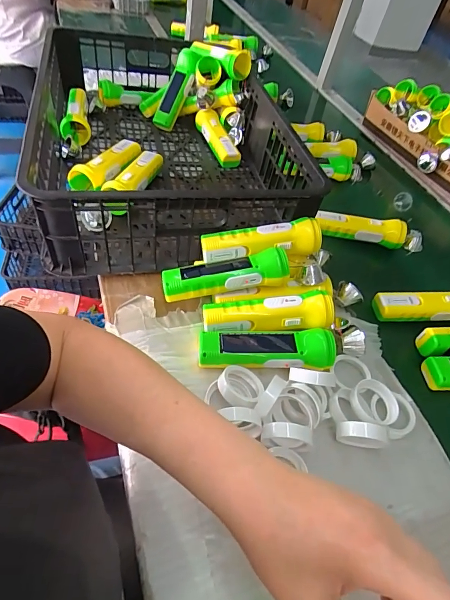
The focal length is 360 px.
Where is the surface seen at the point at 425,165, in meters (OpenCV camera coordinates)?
(0.379, -0.255, 0.688)

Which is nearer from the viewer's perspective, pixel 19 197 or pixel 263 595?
pixel 263 595

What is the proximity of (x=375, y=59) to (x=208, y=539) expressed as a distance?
6.207 ft

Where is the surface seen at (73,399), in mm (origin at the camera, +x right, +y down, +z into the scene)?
(-120, 79, 289)

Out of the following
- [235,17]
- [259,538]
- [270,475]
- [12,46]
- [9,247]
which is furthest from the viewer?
[9,247]

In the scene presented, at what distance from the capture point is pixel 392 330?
0.53 metres

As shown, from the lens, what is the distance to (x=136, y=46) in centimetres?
64.3

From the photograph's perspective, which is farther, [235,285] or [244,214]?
[244,214]

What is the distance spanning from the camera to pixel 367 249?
0.61 m

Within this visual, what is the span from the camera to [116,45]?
2.075ft

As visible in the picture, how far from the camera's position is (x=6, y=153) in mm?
1369

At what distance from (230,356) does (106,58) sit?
1.980 ft

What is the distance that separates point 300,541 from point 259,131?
0.65m

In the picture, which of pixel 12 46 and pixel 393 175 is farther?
pixel 12 46

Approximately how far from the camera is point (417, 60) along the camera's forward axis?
1.65m

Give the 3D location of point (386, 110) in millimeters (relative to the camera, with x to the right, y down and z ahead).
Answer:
(319, -374, 718)

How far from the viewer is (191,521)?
33.3 cm

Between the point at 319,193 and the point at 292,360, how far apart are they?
0.21 m

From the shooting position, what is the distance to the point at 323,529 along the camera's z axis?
0.632ft

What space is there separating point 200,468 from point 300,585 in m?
0.08

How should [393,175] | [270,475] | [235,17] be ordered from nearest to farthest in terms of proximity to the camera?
1. [270,475]
2. [393,175]
3. [235,17]

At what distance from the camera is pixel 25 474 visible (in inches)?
7.81

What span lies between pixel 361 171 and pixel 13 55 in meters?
1.01
